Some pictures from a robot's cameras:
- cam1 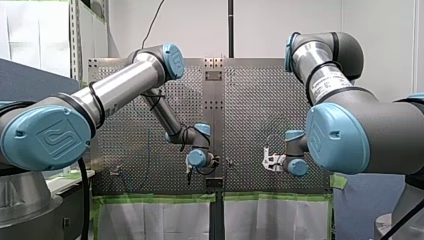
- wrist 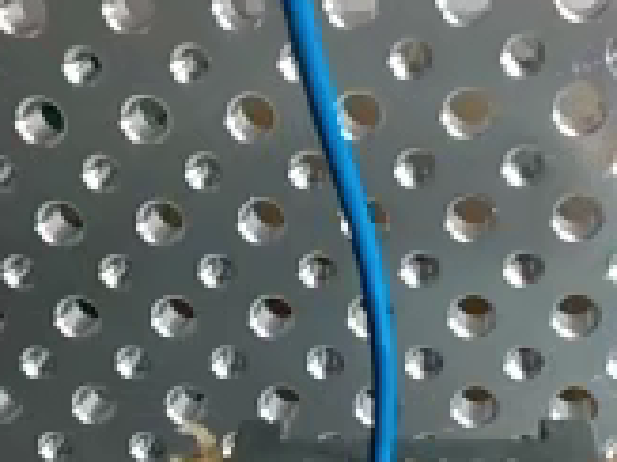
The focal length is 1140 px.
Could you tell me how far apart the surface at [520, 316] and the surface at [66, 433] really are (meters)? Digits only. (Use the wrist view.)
0.100
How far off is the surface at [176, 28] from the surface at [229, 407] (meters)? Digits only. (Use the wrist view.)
0.077
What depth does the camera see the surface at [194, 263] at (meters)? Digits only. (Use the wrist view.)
0.227
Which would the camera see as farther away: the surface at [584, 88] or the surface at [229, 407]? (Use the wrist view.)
surface at [229, 407]
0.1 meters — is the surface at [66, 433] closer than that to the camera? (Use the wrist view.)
No.
